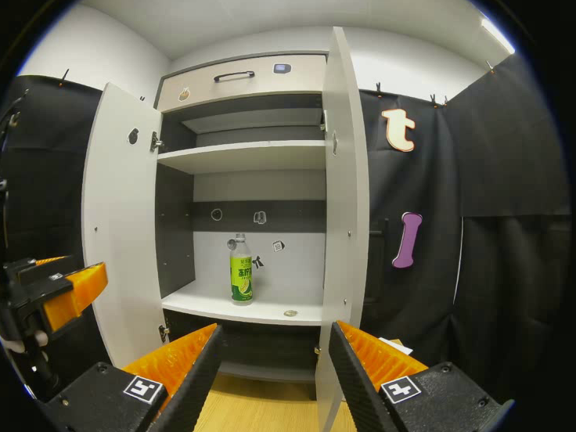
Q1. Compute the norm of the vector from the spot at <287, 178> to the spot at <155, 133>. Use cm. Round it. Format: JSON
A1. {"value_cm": 46}

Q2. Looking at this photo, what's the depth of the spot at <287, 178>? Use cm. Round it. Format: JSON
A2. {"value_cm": 80}

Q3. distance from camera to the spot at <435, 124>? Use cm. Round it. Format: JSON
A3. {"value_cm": 104}

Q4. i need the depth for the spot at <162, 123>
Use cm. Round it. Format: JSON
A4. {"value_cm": 58}

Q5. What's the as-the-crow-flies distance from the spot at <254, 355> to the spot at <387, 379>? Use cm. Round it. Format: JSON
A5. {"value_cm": 71}

